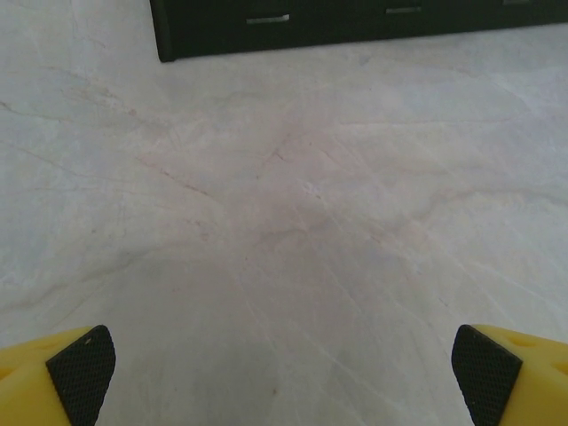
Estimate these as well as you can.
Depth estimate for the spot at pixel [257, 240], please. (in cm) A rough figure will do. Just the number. 15
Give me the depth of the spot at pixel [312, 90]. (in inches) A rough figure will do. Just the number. 8
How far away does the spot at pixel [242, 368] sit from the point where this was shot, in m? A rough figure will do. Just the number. 0.13
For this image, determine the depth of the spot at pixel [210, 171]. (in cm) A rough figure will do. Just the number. 16
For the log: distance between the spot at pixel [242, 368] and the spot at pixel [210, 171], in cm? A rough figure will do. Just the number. 9
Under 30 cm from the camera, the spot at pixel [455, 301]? Yep.
